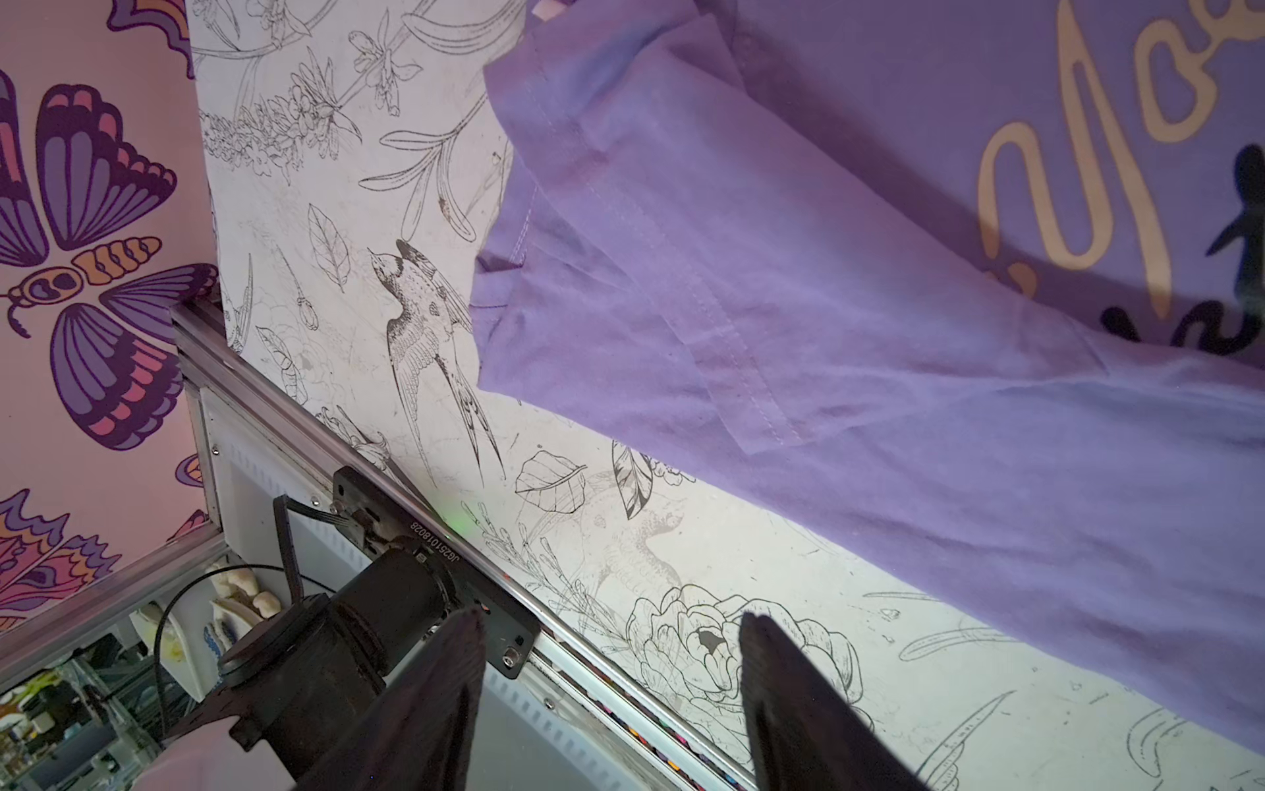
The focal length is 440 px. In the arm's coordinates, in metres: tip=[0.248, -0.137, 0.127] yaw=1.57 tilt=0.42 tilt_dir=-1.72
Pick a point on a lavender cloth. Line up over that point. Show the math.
Lavender cloth: at (713, 303)
Spot straight below the gripper: (722, 407)
Error right in the picture: about -0.008 m
Error up in the picture: about 0.042 m
Picture right, in the arm's axes = (cos(yaw), sin(yaw)) = (cos(1.57), sin(1.57)) = (0.001, 1.000)
Picture up, in the arm's axes = (-sin(yaw), cos(yaw)) = (-1.000, 0.001)
Move = error right * picture right + error up * picture up = -0.008 * (0.001, 1.000) + 0.042 * (-1.000, 0.001) = (-0.042, -0.008) m
Target = tip + move = (0.248, -0.137) + (-0.042, -0.008) = (0.206, -0.145) m
Distance to move = sqrt((-0.042)^2 + (-0.008)^2) = 0.043 m
Lined up to begin with (within 0.02 m)? 0.043 >= 0.02, so no
